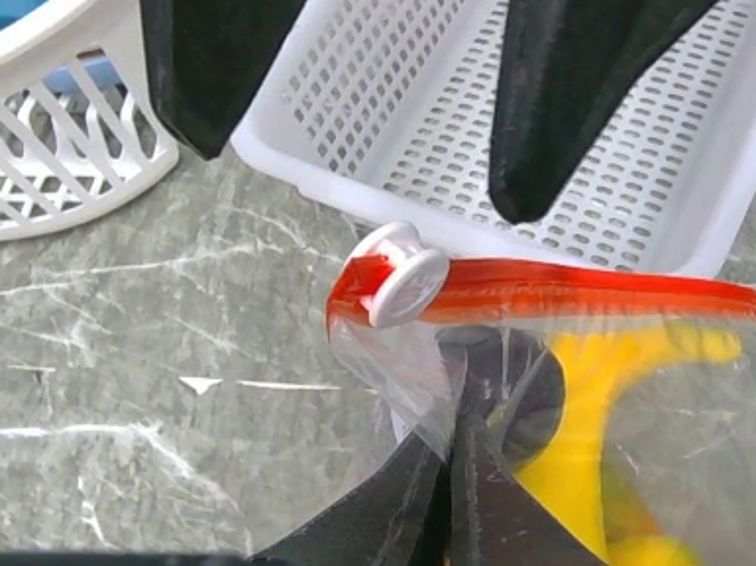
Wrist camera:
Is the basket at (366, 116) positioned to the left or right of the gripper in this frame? left
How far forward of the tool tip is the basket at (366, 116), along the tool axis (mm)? 339
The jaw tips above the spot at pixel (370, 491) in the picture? yes
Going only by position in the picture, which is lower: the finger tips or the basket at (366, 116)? the finger tips
